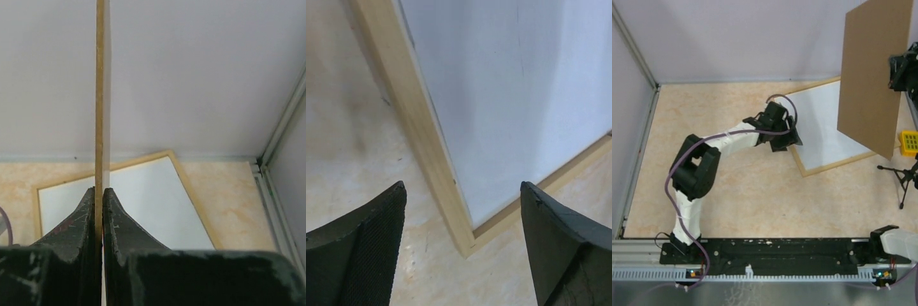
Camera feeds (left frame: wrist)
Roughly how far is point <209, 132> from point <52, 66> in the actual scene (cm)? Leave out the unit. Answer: 43.5
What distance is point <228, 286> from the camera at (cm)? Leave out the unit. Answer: 3.3
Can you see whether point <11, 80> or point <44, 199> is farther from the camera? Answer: point <44, 199>
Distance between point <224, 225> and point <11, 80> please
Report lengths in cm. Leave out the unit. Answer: 61.7
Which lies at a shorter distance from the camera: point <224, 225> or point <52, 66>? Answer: point <52, 66>
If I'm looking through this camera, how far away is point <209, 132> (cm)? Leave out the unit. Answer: 77.1
